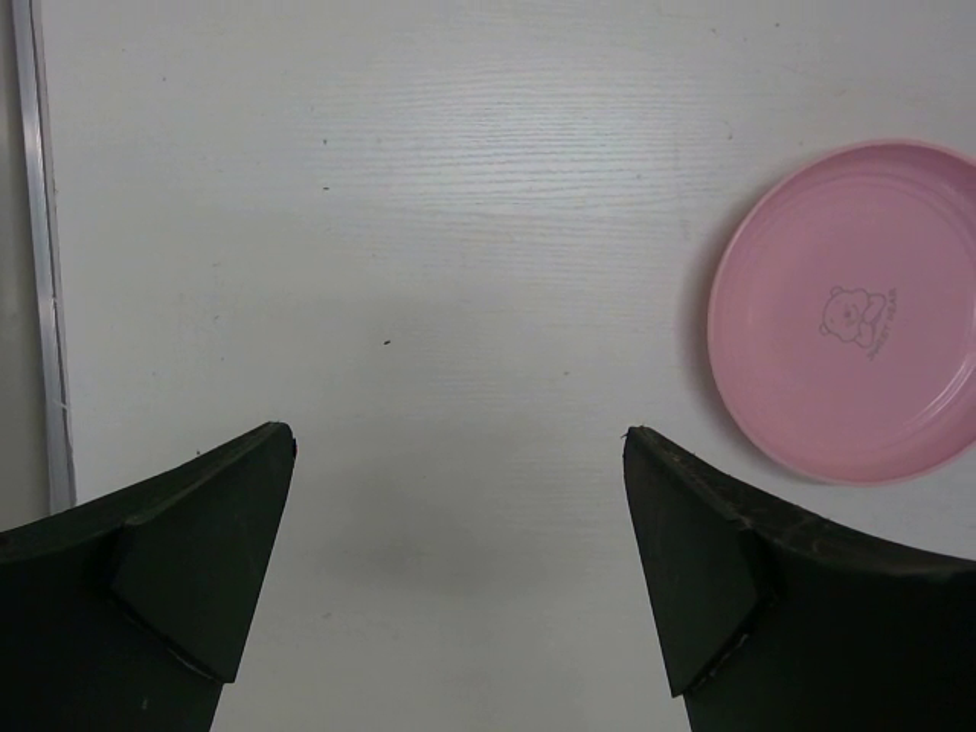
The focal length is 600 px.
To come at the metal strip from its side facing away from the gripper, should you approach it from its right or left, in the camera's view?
left

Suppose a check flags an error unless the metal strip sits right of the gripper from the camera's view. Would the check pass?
no

